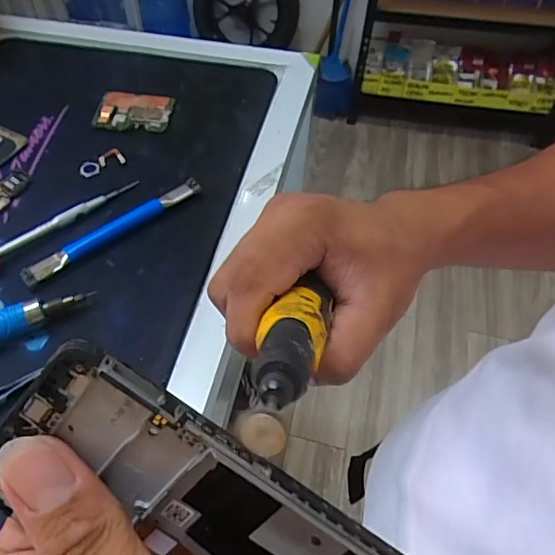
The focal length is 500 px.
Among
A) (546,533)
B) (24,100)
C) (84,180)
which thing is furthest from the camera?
(24,100)

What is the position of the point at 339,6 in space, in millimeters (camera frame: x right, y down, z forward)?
(215, -959, 1762)

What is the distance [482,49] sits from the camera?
75.18 inches

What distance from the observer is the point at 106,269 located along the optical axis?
1.087ft

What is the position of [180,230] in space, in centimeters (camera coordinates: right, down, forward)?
(-7.1, -3.4, 35.6)

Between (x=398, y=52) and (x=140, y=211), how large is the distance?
6.202 ft

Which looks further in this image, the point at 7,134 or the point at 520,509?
the point at 7,134

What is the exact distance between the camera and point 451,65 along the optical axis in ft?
6.347

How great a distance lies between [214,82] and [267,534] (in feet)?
1.401

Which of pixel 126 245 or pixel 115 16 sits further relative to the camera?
pixel 115 16

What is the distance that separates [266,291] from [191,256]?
0.490ft

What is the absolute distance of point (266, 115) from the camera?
436 millimetres

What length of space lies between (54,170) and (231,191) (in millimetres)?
147

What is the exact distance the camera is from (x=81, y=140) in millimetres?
411

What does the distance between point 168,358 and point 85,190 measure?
0.545 feet

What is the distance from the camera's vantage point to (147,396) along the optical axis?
13.2 cm

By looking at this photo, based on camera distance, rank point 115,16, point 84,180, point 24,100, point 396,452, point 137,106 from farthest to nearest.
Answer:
point 115,16
point 24,100
point 137,106
point 84,180
point 396,452

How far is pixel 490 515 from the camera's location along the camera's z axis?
21.6 centimetres

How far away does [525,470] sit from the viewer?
0.690 ft

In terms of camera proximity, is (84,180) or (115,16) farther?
(115,16)

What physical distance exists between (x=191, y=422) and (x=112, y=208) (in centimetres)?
27.0

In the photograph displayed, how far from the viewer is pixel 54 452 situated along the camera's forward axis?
0.446ft

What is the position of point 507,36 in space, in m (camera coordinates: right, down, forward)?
(0.866, -0.914, 1.935)
